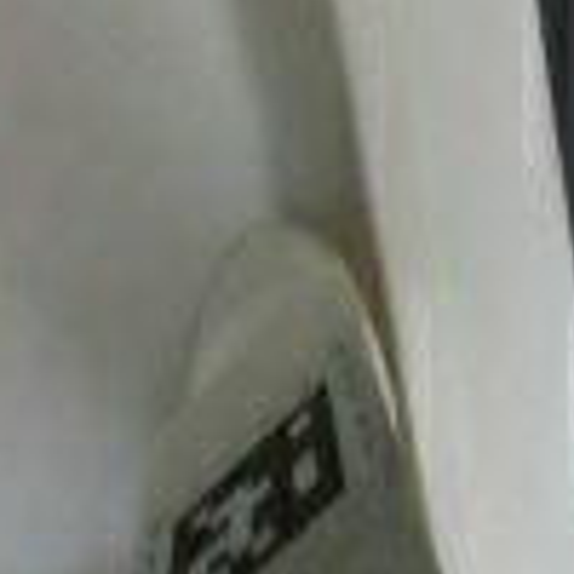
depth order point (427, 14) vs point (163, 272) - farther: point (163, 272)
distance between point (427, 14) and point (220, 324) (cm): 4.4
point (220, 324) z-depth (cm): 14.6
